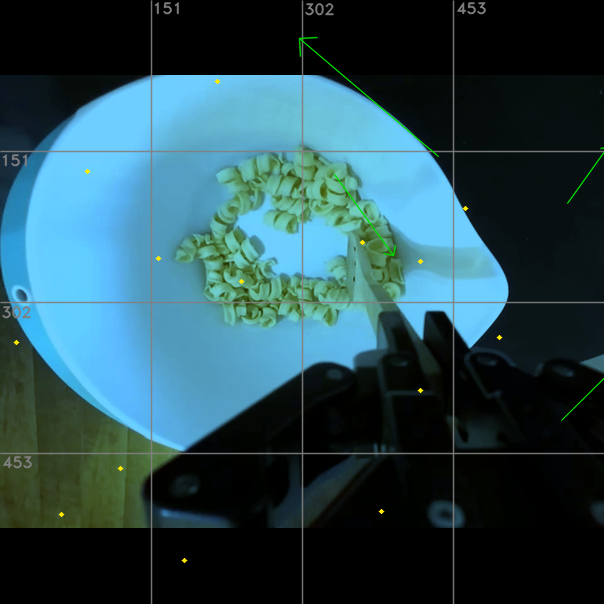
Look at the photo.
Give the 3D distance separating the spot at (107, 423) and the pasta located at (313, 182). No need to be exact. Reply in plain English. roughly 1.58 m
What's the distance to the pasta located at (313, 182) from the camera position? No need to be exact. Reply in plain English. Around 0.36 m.
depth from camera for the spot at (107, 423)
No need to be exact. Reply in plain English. 1.68 m.
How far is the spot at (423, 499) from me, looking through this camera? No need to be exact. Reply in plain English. Looks like 0.07 m.
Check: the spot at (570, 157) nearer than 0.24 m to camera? no
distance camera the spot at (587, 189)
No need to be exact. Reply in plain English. About 0.40 m.
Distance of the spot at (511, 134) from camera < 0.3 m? no
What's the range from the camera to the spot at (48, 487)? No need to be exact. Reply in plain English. Maybe 1.83 m.
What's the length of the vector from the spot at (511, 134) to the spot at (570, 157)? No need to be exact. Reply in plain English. Roughly 0.06 m.
